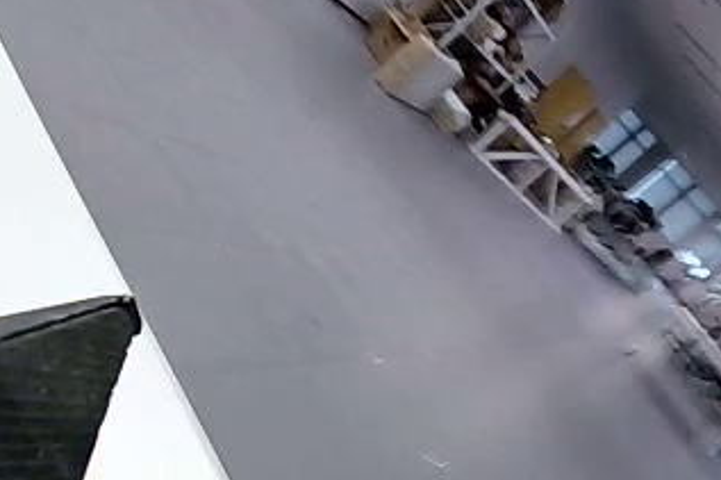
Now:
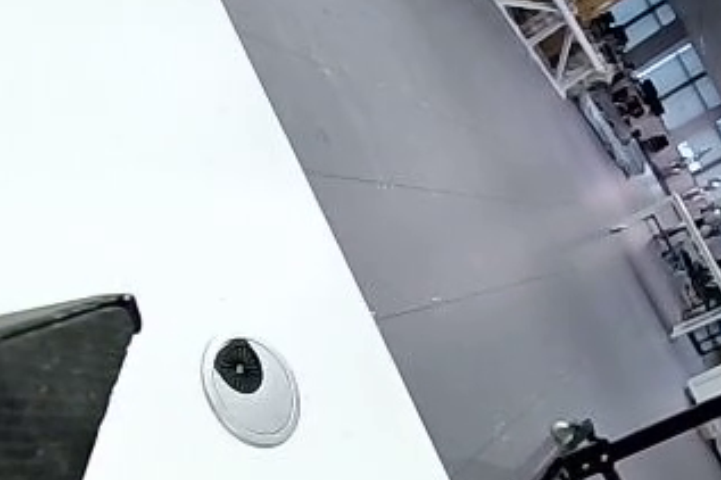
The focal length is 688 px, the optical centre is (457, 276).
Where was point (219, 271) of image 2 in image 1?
out of view
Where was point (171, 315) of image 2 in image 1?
out of view
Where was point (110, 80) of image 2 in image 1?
hidden
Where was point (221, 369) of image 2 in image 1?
out of view
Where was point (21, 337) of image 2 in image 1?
on the gripper
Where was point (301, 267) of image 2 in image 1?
out of view
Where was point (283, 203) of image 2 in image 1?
out of view
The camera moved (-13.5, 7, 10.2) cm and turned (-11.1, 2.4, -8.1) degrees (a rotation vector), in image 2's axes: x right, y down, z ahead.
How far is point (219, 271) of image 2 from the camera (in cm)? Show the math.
Match in image 1: out of view, so can't triangulate
Estimated depth ≈ 31.5 cm
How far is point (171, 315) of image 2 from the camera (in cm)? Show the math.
Match in image 1: out of view, so can't triangulate
Estimated depth ≈ 28.0 cm
